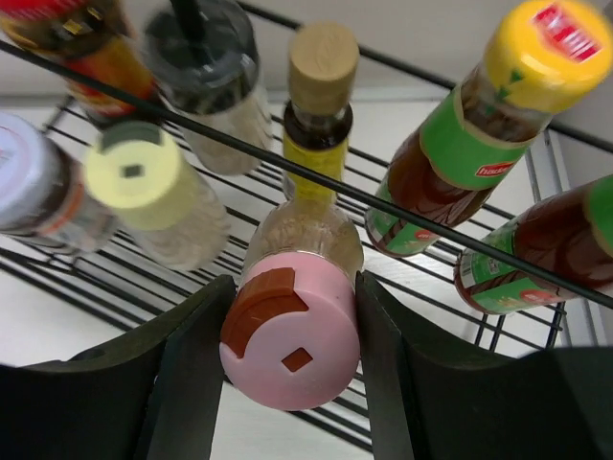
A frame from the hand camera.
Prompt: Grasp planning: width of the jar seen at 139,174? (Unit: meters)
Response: 0.045m

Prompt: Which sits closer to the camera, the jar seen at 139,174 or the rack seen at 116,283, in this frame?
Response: the jar

